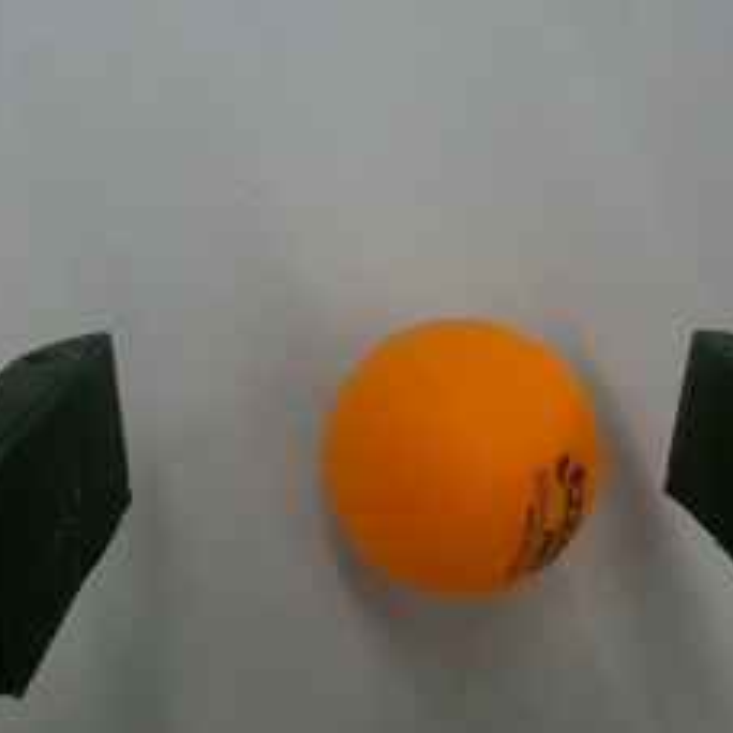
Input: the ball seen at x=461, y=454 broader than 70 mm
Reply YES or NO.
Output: NO
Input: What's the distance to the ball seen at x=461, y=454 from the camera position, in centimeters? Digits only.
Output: 8.7
